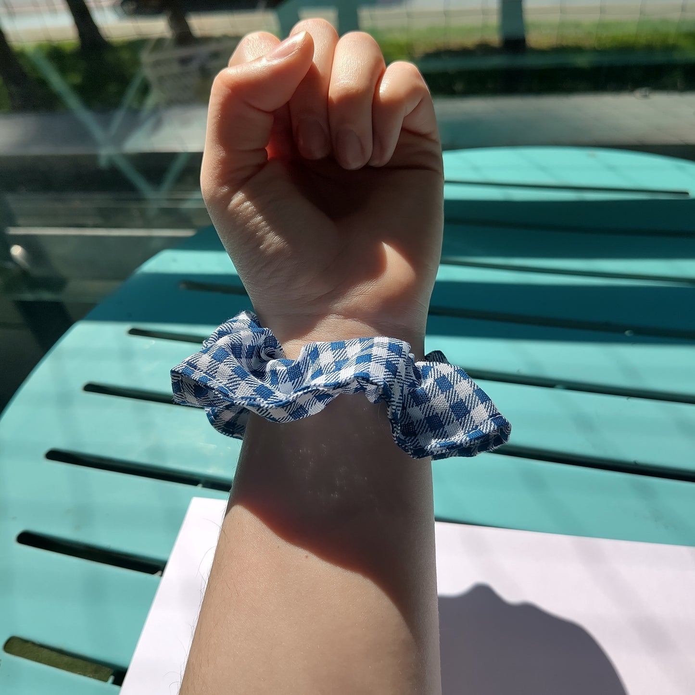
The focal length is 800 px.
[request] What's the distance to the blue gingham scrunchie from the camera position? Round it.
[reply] 26 cm
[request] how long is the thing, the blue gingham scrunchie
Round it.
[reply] 11 cm
